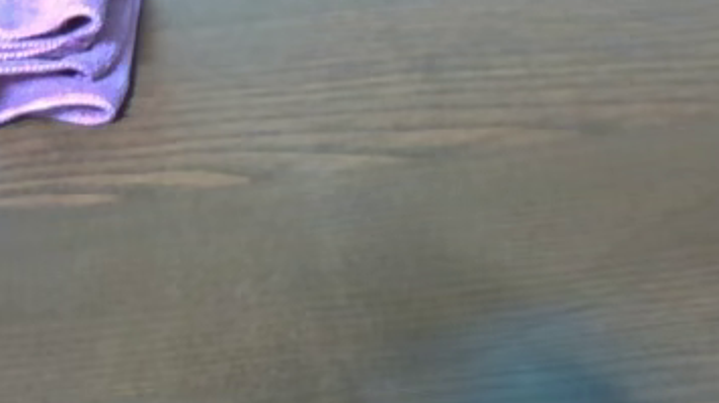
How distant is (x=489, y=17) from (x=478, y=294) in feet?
0.664

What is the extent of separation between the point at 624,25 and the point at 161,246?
281 mm

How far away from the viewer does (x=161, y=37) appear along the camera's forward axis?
41.6cm

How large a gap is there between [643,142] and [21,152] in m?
0.310

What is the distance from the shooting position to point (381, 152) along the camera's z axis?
12.73 inches

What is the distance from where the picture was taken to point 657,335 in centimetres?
23.6

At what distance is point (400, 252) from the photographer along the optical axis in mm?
280

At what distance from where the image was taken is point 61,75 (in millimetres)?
358

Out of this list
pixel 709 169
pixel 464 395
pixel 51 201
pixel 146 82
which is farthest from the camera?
pixel 146 82

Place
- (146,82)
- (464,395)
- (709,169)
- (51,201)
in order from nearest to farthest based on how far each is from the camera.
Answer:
(464,395)
(709,169)
(51,201)
(146,82)

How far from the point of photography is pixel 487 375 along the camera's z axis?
0.235m

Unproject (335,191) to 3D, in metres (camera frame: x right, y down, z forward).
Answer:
(-0.010, -0.004, 0.310)

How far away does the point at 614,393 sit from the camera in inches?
8.75

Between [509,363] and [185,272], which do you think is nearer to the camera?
[509,363]

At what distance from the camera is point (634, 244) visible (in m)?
0.266

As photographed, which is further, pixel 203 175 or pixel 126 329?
pixel 203 175

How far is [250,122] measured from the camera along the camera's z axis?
0.351 meters

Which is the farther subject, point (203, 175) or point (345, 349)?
point (203, 175)

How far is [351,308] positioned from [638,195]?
138 mm

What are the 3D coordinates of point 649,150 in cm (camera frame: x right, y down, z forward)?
(13.9, -2.4, 30.3)

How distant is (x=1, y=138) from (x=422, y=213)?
0.742 ft

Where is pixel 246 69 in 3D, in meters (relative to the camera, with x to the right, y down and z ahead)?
(-0.062, -0.073, 0.382)

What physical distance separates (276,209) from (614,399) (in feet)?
0.546
